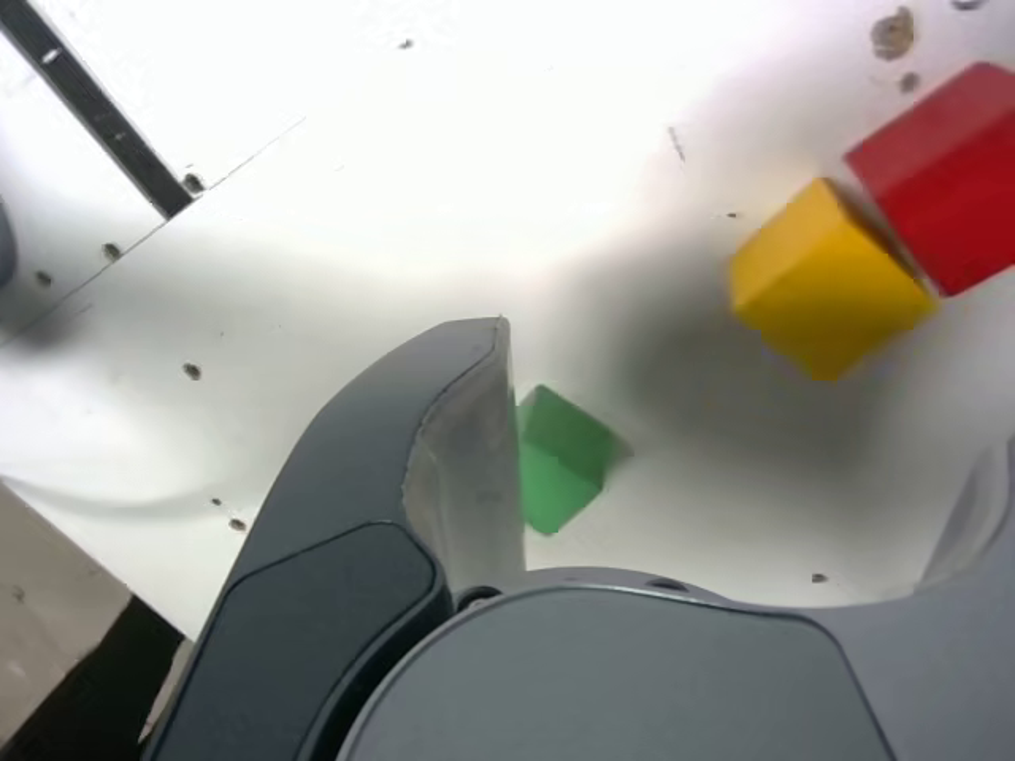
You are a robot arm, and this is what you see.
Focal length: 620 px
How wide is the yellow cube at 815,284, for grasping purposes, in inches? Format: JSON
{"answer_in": 2.0}

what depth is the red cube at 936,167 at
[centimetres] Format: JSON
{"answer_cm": 15.6}

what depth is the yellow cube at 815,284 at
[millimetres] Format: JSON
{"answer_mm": 179}

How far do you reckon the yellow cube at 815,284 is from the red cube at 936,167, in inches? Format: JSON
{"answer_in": 1.6}

